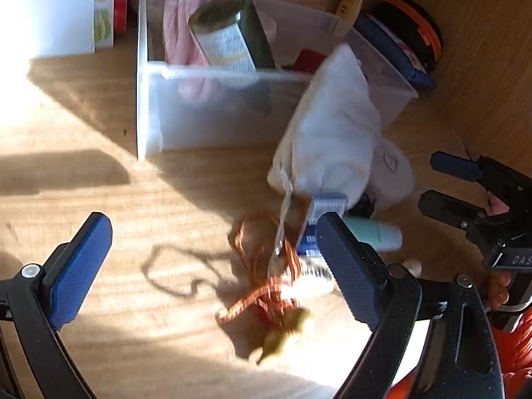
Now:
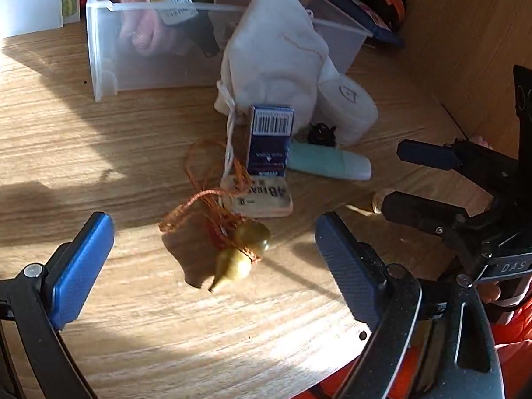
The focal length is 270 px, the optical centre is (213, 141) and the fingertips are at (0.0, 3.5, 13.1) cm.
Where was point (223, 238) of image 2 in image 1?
[273, 322]
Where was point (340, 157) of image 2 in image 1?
[376, 230]
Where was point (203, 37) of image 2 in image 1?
[260, 102]
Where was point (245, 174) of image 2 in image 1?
[295, 258]
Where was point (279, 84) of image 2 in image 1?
[337, 170]
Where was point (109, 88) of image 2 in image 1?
[154, 146]
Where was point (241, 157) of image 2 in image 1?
[292, 238]
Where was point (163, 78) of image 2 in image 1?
[211, 136]
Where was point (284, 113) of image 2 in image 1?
[338, 202]
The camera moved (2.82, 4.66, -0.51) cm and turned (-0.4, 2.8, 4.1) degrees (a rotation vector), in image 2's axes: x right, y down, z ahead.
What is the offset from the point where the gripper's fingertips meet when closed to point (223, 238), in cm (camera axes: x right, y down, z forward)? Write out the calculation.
Same point in image 1: (273, 322)
Lens distortion: too large to triangulate
Estimated depth ≈ 12.9 cm
Right of the camera ≈ 0.5 cm
Down from the camera ≈ 4.9 cm
Offset = (right, down, depth) - fingertips = (0.5, 4.9, 12.9) - (0.0, 3.5, 13.1) = (0.5, 1.4, -0.2) cm
Would closing now pinch that exact spot? maybe
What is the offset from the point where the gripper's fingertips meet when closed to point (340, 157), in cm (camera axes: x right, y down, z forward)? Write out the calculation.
Same point in image 1: (376, 230)
Lens distortion: too large to triangulate
Estimated depth ≈ 17.6 cm
Right of the camera ≈ 8.9 cm
Down from the camera ≈ 1.1 cm
Offset = (right, down, depth) - fingertips = (8.9, 1.1, 17.6) - (0.0, 3.5, 13.1) = (8.9, -2.4, 4.5) cm
Would closing now pinch that exact spot? no
